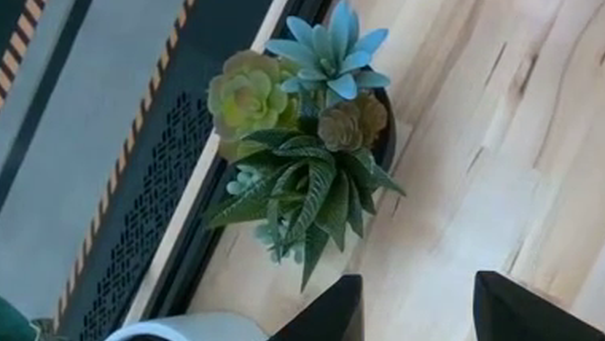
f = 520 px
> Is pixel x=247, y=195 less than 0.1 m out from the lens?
no
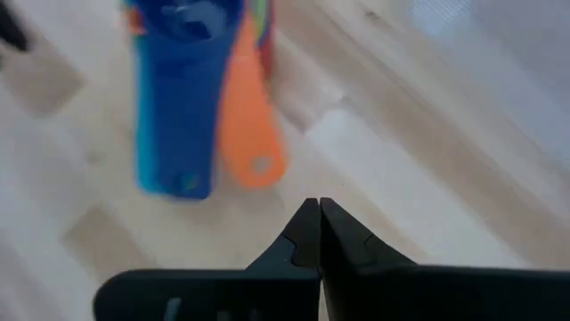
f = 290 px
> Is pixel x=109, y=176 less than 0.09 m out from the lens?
no
